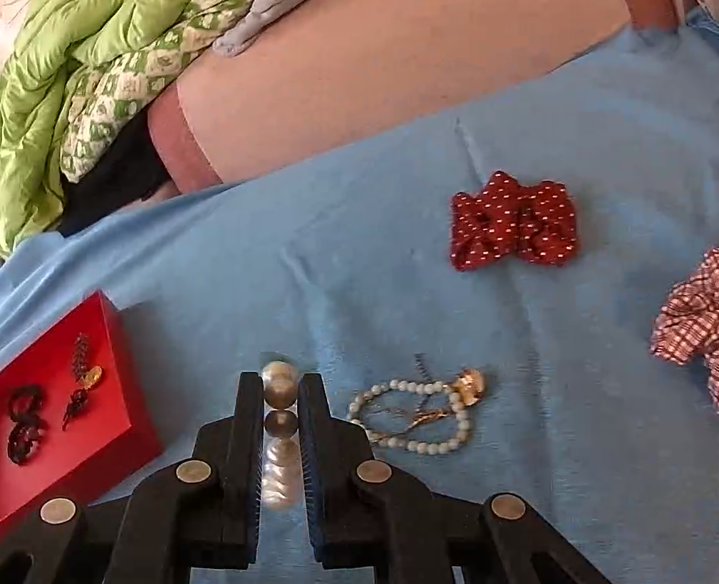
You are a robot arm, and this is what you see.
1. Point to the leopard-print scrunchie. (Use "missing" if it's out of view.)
missing
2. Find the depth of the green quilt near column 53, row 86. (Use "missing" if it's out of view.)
557 millimetres
